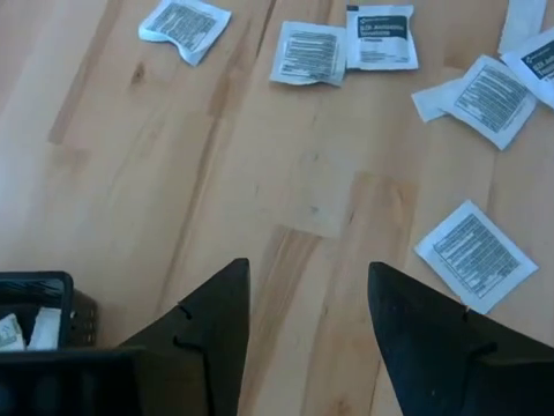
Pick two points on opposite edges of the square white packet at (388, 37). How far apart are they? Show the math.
Physical span ~ 4.7 cm
Edges: (346, 37), (412, 37)
Apparent span = 412 - 346 = 66 px
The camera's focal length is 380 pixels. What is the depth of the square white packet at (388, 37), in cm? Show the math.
Depth = focal length * physical span / apparent span = 380 * 4.7 / 66 = 27.1 cm
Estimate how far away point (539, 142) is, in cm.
24.4
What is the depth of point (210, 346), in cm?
6.4
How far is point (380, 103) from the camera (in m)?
0.259
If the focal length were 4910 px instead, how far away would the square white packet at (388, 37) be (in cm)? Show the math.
Depth = focal length * physical span / apparent span = 4910 * 4.7 / 66 = 349.7 cm
